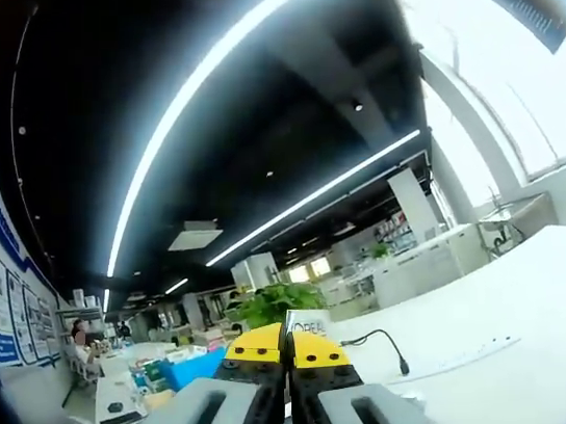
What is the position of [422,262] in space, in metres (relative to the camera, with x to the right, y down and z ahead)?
(0.654, 0.232, 0.867)

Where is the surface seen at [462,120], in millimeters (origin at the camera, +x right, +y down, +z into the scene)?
(1990, -1085, 1712)

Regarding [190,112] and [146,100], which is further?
[190,112]

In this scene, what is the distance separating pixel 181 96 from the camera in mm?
1470

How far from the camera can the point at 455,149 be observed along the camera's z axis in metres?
2.60

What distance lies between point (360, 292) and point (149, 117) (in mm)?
4234

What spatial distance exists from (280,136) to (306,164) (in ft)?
2.73

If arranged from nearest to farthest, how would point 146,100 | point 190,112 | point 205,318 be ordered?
point 146,100, point 190,112, point 205,318

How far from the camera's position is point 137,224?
317.0 centimetres

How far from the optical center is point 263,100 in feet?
7.04

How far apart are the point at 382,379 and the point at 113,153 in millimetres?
2833

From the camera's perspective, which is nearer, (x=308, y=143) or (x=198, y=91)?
(x=198, y=91)

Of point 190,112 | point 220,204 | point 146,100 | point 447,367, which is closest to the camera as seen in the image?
point 447,367

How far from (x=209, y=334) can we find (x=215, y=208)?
106.49 inches

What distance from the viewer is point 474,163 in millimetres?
2074

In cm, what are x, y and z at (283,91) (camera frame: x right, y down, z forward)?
(-1.1, -128.6, 211.4)

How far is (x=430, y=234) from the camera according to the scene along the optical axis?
13.426 ft

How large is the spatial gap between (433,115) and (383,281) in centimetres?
329.6

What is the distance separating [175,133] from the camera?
2102 mm

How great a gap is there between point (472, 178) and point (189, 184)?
416.9 cm

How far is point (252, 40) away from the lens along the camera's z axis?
147.4cm

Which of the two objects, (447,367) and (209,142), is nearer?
(447,367)

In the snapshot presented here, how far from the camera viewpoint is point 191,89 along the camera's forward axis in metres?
1.46
